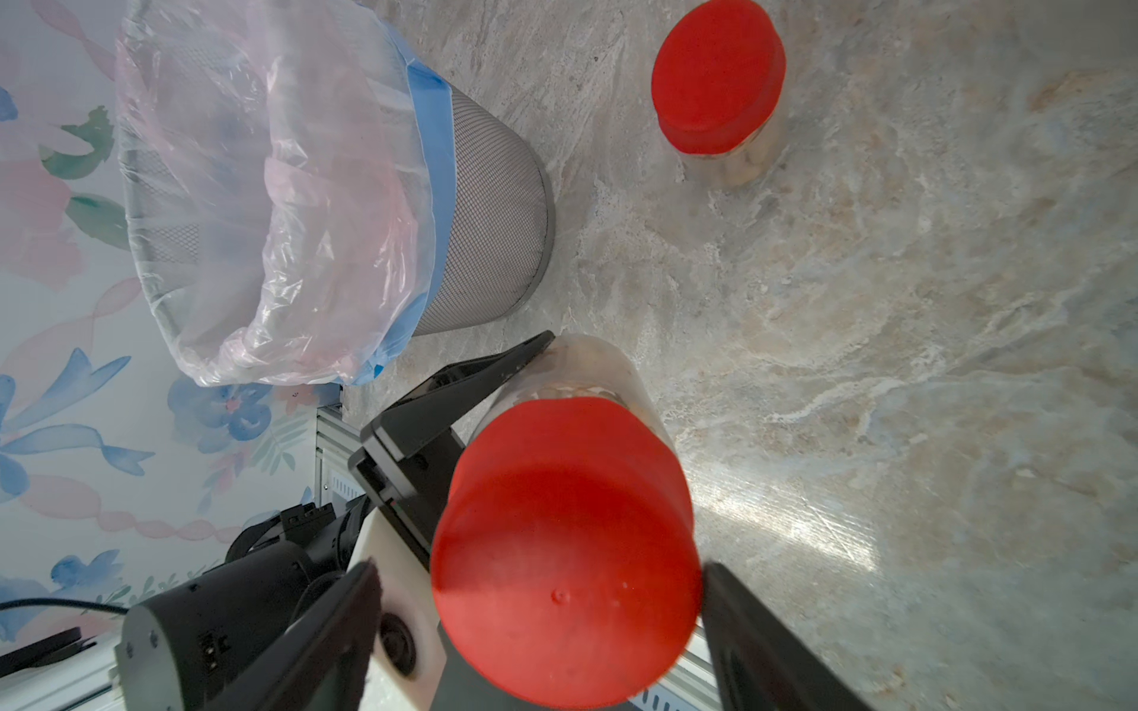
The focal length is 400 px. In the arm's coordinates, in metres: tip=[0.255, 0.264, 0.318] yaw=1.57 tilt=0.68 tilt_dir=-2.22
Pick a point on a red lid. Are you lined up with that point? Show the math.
Red lid: at (567, 530)
Going straight down, the gripper lands at: (546, 583)
Error right in the picture ≈ 0.009 m
Error up in the picture ≈ 0.017 m
Picture right, in the arm's axes = (cos(yaw), sin(yaw)) = (cos(1.57), sin(1.57)) = (0.001, 1.000)
Picture up, in the arm's axes = (-sin(yaw), cos(yaw)) = (-1.000, 0.001)
Move = error right · picture right + error up · picture up = 0.009 · (0.001, 1.000) + 0.017 · (-1.000, 0.001) = (-0.017, 0.009) m
Goal = tip + move = (0.255, 0.264) + (-0.017, 0.009) = (0.238, 0.273) m
Distance to move = √((-0.017)² + 0.009²) = 0.019 m
Lined up (within 0.02 m)? 0.019 < 0.02, so yes
